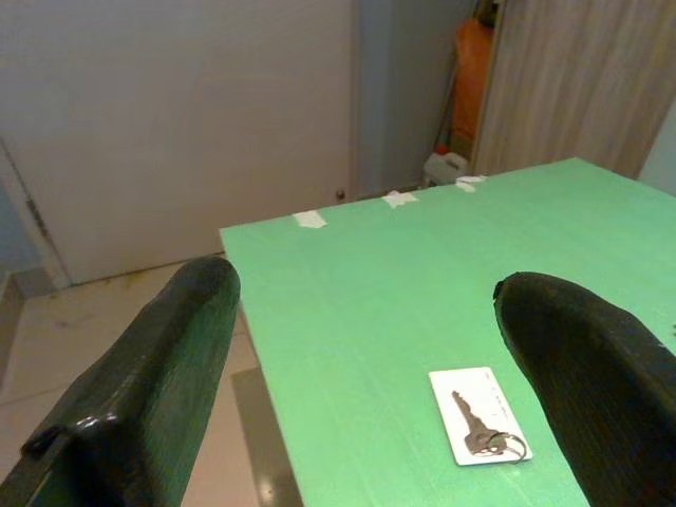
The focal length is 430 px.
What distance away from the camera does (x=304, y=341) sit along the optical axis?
38.4 cm

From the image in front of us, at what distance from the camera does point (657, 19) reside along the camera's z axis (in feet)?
2.336

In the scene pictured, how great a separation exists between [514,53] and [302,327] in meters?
0.863

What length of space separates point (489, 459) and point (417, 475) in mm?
50

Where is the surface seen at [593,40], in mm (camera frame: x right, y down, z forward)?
(466, -406, 798)

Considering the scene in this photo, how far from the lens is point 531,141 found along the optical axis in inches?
37.89

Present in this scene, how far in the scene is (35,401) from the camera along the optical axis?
883 millimetres

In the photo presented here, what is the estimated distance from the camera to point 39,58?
0.872 metres

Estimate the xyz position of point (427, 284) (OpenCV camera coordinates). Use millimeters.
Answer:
(87, 29, 451)

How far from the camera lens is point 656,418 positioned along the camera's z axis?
5.9cm

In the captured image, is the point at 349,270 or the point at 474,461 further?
the point at 349,270

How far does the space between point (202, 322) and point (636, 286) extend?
491 millimetres

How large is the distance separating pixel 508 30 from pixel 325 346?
0.901 meters

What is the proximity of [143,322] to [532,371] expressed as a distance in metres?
0.076

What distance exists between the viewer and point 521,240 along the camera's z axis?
52.0 centimetres

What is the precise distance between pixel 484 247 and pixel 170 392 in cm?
48.3

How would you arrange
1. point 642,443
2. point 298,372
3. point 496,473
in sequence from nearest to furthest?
point 642,443
point 496,473
point 298,372

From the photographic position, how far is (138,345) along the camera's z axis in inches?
2.53

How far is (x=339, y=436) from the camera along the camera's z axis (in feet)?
0.993

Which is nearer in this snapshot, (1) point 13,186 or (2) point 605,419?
(2) point 605,419

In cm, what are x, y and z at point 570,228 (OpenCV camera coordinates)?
(28.7, -3.6, 54.4)

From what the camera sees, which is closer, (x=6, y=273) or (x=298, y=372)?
(x=298, y=372)

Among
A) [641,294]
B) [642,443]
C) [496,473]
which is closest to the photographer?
[642,443]
